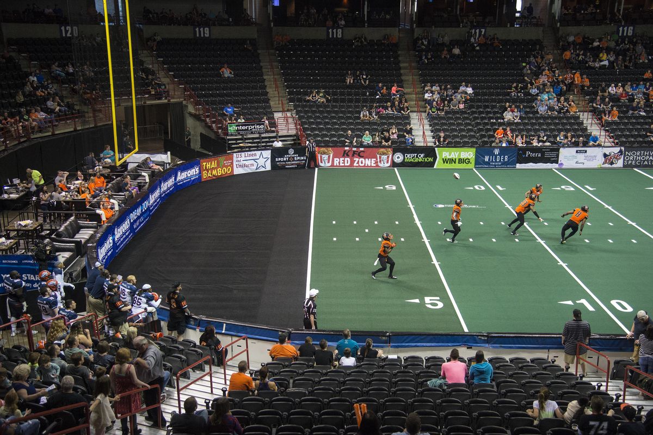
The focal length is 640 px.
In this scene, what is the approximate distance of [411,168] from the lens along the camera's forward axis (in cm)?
3322

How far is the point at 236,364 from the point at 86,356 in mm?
4103

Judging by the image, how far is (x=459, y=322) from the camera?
1609 cm

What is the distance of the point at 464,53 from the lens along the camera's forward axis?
4378 cm

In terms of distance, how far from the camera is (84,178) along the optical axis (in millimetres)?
25125

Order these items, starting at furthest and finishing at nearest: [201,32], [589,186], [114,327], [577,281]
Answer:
[201,32]
[589,186]
[577,281]
[114,327]

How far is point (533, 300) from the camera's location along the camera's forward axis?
56.9ft

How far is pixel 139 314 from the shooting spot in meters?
13.5

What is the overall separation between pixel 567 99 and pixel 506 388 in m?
33.2

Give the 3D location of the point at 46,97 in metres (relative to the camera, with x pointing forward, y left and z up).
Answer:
(29.56, 12.99, 5.57)

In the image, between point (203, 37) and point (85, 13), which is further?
point (203, 37)

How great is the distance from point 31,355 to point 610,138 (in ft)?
113

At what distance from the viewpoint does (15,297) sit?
46.4 feet

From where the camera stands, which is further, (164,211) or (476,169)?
(476,169)

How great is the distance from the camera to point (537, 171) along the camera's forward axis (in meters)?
32.8

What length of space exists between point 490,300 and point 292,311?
5.44 m

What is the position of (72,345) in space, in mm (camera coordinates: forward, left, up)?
(10117, 4041, -2027)

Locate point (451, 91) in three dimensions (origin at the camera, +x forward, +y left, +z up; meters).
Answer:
(40.12, -7.87, 7.97)

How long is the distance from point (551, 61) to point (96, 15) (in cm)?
3277

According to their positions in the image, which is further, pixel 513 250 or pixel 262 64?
pixel 262 64

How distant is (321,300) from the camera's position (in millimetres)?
17328

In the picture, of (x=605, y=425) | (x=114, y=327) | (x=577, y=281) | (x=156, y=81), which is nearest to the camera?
(x=605, y=425)

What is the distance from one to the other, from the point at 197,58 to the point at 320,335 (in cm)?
3026
